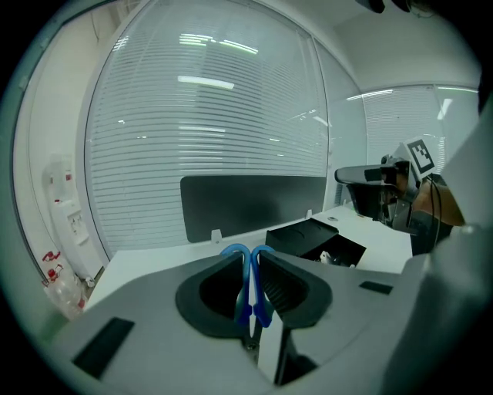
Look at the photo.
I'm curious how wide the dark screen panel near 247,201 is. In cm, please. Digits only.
23.6
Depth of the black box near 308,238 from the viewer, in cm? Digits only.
34.4
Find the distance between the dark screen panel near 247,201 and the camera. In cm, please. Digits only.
44.7
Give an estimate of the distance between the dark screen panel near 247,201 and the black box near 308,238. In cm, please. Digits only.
25.3
